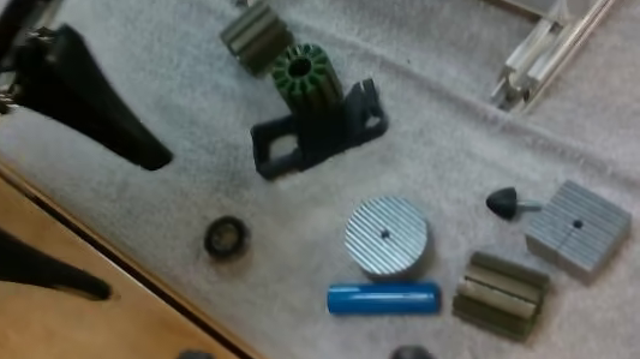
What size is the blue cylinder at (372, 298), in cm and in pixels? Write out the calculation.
Actual size ≈ 6.5 cm
Endpoints: (327, 298), (440, 298)
Size in the image = 440 - 327 = 113 px
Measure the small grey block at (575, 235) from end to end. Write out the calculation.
Actual size ≈ 4.3 cm
Endpoints: (558, 266), (597, 196)
Size in the image = √((597 - 558)² + (266 - 196)²) = 80 px
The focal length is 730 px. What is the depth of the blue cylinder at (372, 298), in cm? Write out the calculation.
Distance from the camera = focal length · actual size / size in the image = 730 · 6.5 / 113 = 42.0 cm
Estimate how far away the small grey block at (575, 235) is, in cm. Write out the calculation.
Distance from the camera = focal length · actual size / size in the image = 730 · 4.3 / 80 = 39.2 cm
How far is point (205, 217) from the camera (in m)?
0.506
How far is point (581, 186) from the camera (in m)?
0.402
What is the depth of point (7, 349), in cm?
51.7
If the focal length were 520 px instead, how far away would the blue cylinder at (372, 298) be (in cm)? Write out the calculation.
Distance from the camera = focal length · actual size / size in the image = 520 · 6.5 / 113 = 29.9 cm
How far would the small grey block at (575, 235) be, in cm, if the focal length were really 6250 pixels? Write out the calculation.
Distance from the camera = focal length · actual size / size in the image = 6250 · 4.3 / 80 = 335.9 cm
